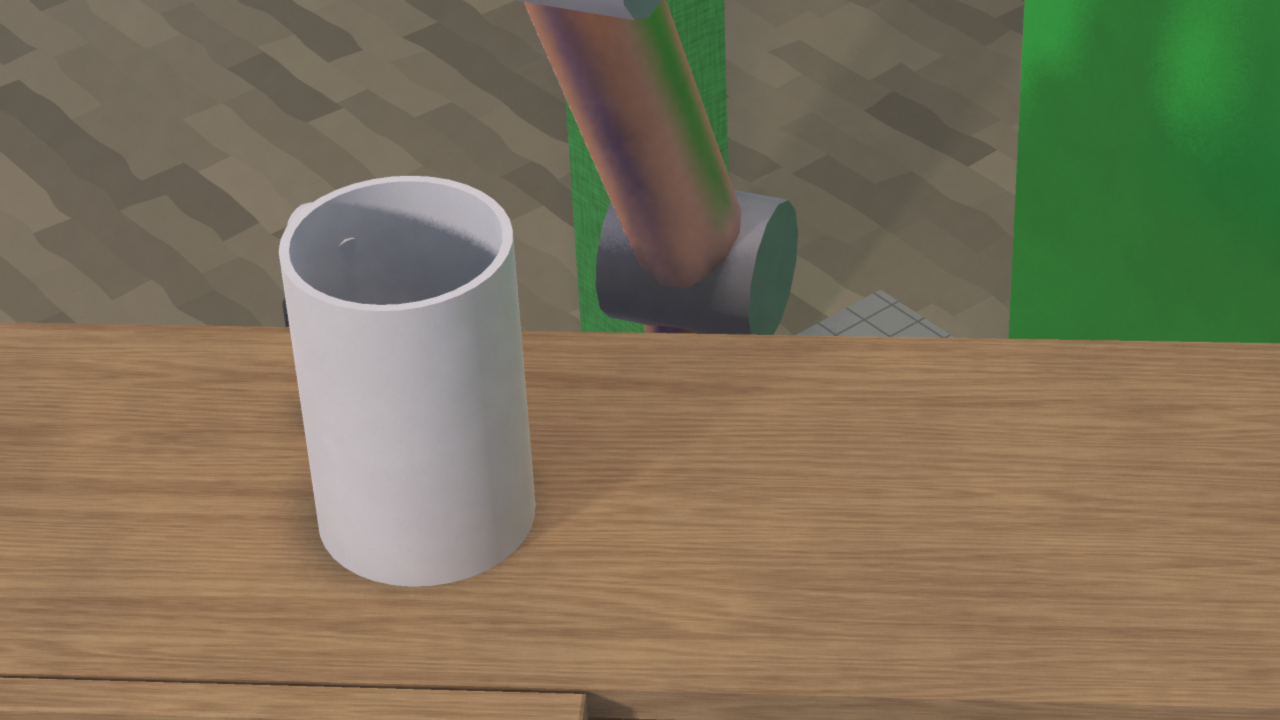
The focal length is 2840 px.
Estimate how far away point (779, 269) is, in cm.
114.1
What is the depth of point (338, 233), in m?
0.877
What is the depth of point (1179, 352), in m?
0.966
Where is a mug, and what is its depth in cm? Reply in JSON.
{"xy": [411, 377], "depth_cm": 83.7}
